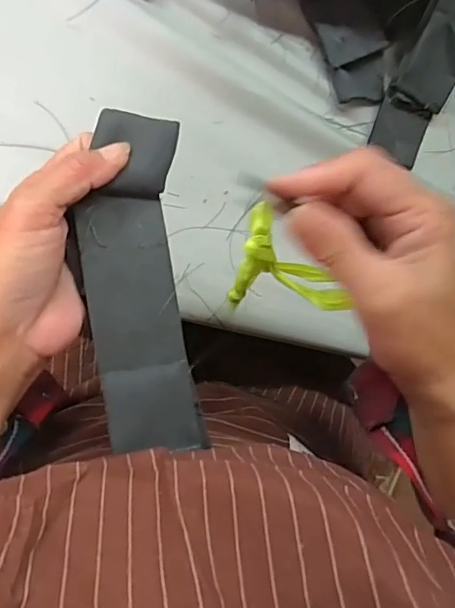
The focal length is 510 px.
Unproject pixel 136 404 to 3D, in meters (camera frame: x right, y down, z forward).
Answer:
(-0.046, 0.051, 0.258)

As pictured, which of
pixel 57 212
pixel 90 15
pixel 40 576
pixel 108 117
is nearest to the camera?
pixel 40 576

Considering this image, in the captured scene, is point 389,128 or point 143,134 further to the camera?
point 389,128

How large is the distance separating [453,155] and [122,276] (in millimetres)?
300

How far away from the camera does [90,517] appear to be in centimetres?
19.5

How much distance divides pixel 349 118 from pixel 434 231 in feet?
0.709

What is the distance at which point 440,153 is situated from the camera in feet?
1.376

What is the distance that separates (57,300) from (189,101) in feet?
0.668

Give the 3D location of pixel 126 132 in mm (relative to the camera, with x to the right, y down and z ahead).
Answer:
(-52, -88, 265)

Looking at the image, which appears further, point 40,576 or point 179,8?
point 179,8

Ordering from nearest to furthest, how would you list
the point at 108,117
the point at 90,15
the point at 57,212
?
the point at 57,212, the point at 108,117, the point at 90,15

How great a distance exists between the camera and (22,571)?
15.9cm

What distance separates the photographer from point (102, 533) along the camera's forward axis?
0.627ft

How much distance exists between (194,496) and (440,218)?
0.516 feet

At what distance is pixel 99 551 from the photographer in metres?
0.183

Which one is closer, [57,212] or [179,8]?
[57,212]

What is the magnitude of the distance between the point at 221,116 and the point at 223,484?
10.97 inches

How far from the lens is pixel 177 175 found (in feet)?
1.279

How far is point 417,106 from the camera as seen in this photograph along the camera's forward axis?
15.79 inches

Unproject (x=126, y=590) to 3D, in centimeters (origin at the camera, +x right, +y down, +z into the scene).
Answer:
(-3.4, 9.8, 17.3)

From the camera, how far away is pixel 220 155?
15.40 inches

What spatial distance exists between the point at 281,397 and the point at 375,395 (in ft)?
0.424

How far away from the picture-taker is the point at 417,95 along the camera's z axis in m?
0.395
